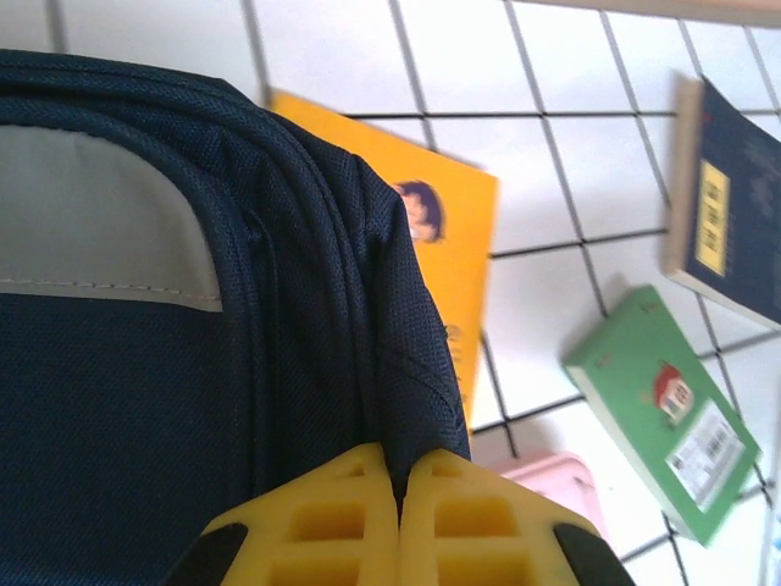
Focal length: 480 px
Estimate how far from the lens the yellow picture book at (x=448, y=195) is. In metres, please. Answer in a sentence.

The yellow picture book at (x=448, y=195) is at a depth of 0.288 m.

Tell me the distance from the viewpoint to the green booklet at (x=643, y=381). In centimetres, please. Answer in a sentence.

The camera sees the green booklet at (x=643, y=381) at a depth of 30.8 cm.

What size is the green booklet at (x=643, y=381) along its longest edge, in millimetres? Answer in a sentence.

Measured along its longest side, the green booklet at (x=643, y=381) is about 148 mm.

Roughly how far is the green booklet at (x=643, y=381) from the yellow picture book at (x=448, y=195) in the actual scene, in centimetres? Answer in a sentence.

The actual distance between the green booklet at (x=643, y=381) and the yellow picture book at (x=448, y=195) is close to 17.3 cm.

